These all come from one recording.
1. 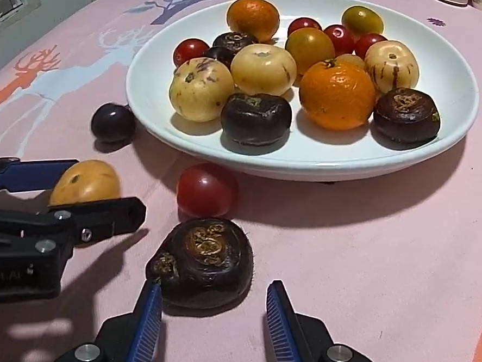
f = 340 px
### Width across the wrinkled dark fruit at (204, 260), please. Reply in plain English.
Side to side, the width of the wrinkled dark fruit at (204, 260) is about 45mm.

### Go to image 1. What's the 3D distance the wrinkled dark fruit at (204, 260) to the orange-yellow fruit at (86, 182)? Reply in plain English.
A string stretched from the wrinkled dark fruit at (204, 260) to the orange-yellow fruit at (86, 182) would measure 74mm.

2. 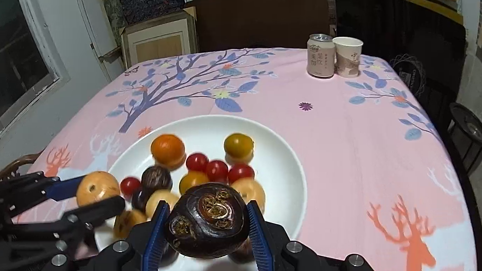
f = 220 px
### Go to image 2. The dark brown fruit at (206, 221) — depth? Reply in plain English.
The z-distance from the camera to the dark brown fruit at (206, 221) is 105mm.

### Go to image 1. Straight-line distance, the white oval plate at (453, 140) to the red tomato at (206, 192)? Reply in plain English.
The red tomato at (206, 192) lies at a distance from the white oval plate at (453, 140) of about 129mm.

